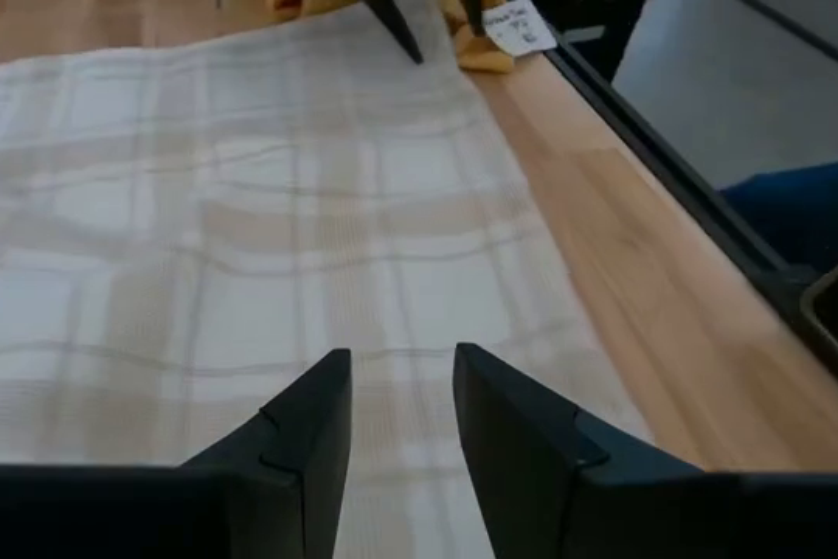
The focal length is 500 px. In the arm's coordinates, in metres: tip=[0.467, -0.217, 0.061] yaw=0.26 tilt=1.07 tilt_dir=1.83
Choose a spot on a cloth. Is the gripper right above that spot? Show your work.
Cloth: at (219, 233)
Spot straight below the gripper: (397, 473)
Gap right in the image: about -0.072 m
Gap up in the image: about 0.102 m
Image right, in the arm's axes = (cos(yaw), sin(yaw)) = (cos(0.26), sin(0.26)) = (0.966, 0.257)
Image up, in the arm's axes = (-sin(yaw), cos(yaw)) = (-0.257, 0.966)
Move = gap right * image right + gap up * image up = -0.072 * (0.966, 0.257) + 0.102 * (-0.257, 0.966) = (-0.096, 0.080) m
Target = tip + move = (0.467, -0.217) + (-0.096, 0.080) = (0.371, -0.137) m
Length of the move = sqrt((-0.096)^2 + 0.080^2) = 0.125 m
Lined up (within 0.02 m)? 0.125 >= 0.02, so no
